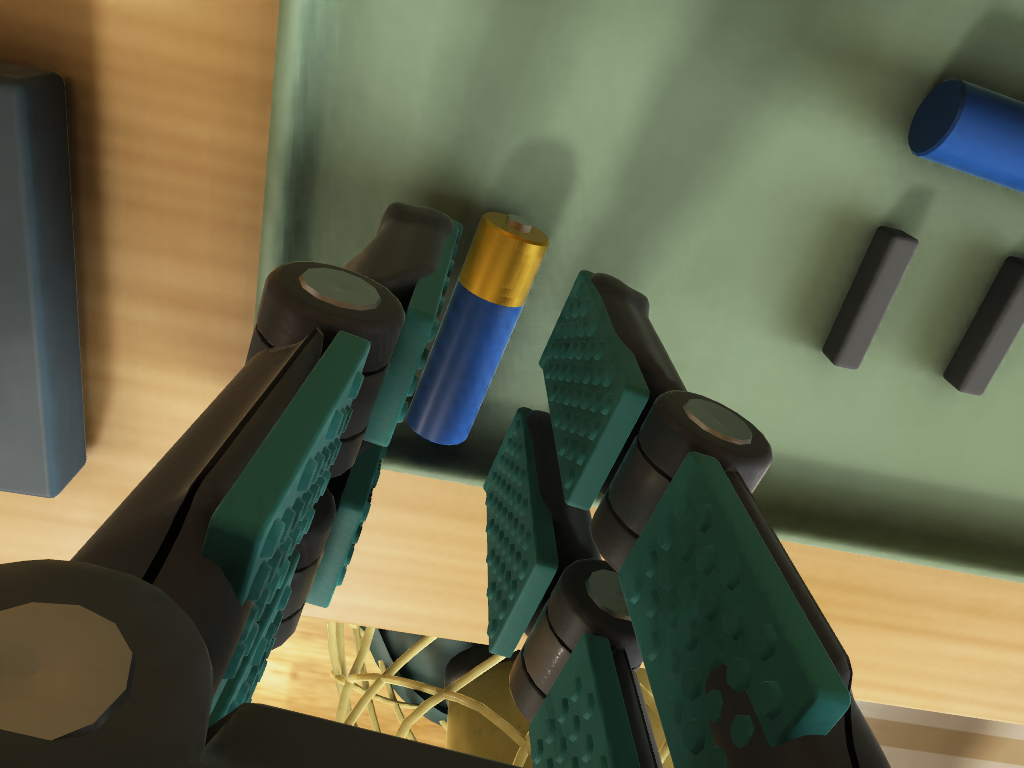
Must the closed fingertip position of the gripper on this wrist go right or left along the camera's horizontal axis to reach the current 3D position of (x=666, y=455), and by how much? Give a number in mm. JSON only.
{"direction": "right", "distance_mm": 25}

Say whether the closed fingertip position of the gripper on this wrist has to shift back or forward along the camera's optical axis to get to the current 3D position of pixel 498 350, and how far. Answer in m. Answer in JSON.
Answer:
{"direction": "forward", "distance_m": 0.028}

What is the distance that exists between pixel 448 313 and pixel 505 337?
13mm

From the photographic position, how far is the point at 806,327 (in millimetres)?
169

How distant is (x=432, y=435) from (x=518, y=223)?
0.049 meters

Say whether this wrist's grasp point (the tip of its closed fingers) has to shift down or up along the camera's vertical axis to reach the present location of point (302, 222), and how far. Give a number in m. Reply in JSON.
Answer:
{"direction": "up", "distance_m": 0.037}

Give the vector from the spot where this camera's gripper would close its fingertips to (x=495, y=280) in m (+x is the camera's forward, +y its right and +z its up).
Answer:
(0.018, 0.004, 0.024)

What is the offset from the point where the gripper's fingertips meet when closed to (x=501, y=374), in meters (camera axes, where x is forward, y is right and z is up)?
(0.044, 0.005, 0.007)

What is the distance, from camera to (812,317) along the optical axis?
16.8cm

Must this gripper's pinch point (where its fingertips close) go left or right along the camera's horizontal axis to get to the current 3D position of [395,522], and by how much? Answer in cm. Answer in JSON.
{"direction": "left", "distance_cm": 2.3}

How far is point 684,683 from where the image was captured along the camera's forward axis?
73 millimetres

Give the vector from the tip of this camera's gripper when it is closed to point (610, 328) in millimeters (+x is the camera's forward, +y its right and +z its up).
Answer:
(-16, 22, 13)

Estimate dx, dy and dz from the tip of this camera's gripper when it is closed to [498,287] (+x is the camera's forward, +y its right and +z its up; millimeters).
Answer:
(19, 4, 23)

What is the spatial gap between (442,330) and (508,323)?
1.4 centimetres

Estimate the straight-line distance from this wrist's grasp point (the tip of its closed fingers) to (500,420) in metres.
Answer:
0.050

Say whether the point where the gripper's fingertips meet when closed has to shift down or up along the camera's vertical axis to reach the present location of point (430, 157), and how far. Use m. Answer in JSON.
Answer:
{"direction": "up", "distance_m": 0.049}

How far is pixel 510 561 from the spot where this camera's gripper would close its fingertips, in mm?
26

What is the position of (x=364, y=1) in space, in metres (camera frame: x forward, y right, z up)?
(0.138, -0.027, 0.069)

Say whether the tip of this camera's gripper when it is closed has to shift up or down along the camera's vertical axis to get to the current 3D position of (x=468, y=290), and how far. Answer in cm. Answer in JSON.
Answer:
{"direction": "up", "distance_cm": 2.3}

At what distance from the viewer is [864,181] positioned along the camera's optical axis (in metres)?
0.154
